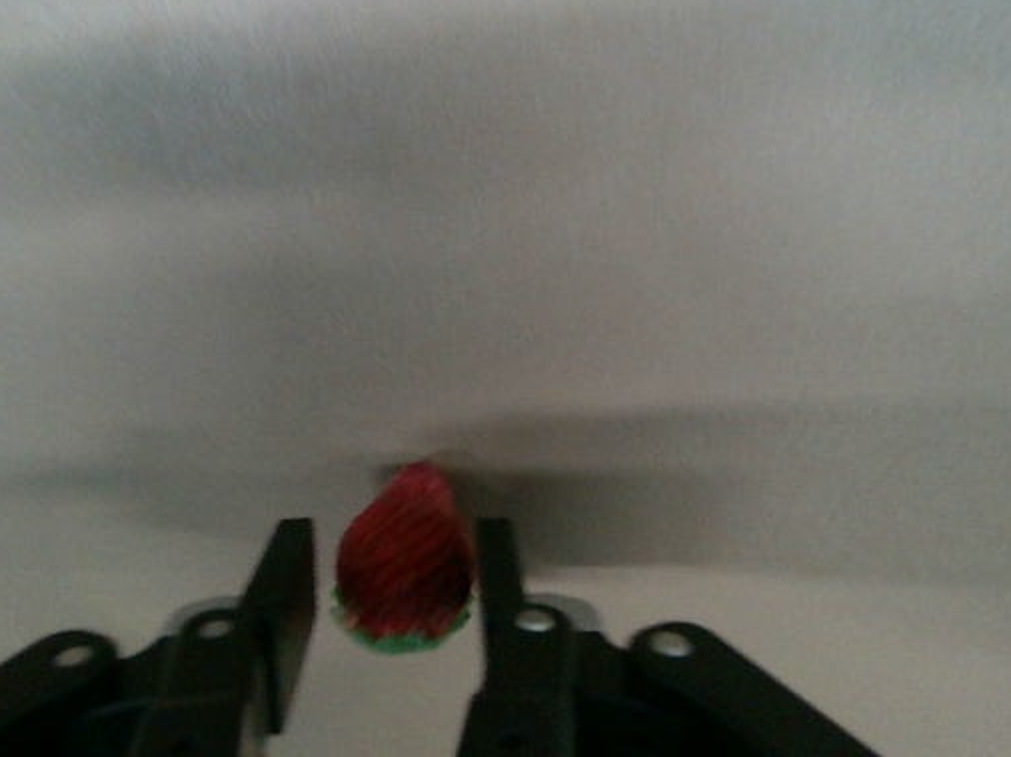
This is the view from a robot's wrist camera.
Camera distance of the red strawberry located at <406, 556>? 5 in
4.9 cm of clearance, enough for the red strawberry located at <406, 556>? yes
